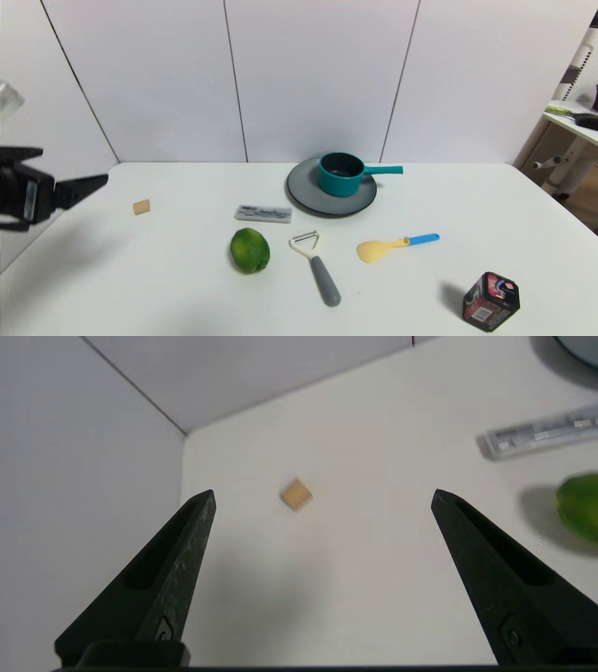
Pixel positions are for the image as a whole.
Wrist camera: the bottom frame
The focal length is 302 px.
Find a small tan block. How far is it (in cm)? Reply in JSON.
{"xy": [296, 495], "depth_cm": 39.2}
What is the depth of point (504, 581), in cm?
7.8
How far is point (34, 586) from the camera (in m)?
0.275
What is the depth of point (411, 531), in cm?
33.6
